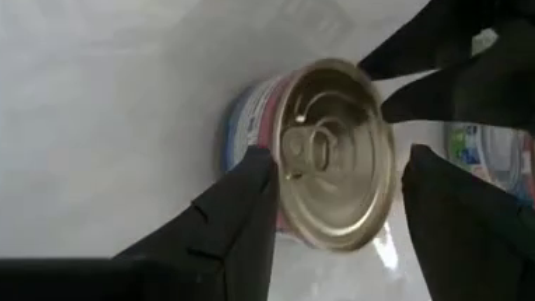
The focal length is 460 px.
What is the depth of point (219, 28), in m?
0.218
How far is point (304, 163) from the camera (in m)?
0.188
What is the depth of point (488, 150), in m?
0.363
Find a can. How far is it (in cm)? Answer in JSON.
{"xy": [307, 115], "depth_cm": 19.3}
